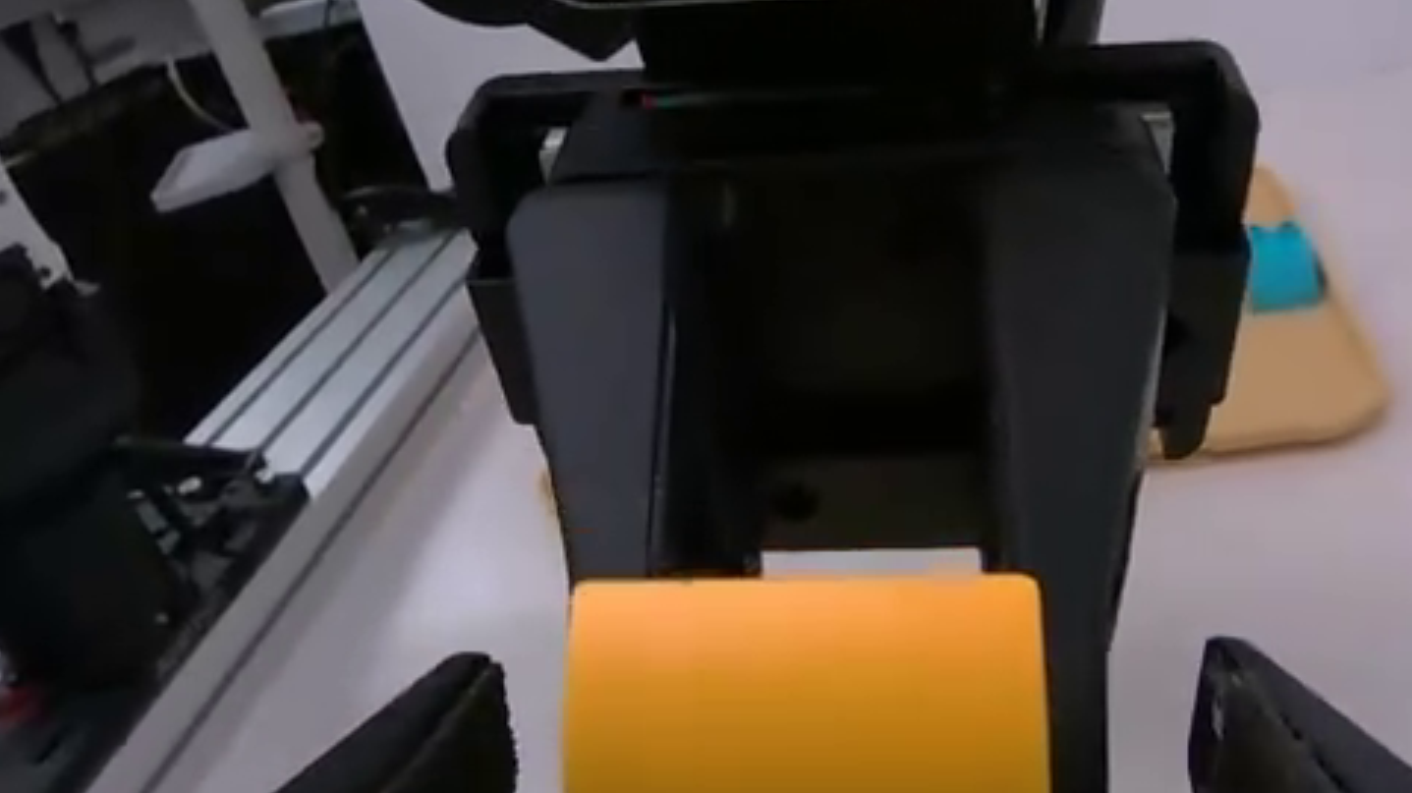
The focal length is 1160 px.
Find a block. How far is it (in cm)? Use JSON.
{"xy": [812, 762], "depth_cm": 7.4}
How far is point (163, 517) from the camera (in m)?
0.511
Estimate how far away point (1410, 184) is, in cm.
64.1
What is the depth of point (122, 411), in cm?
42.1
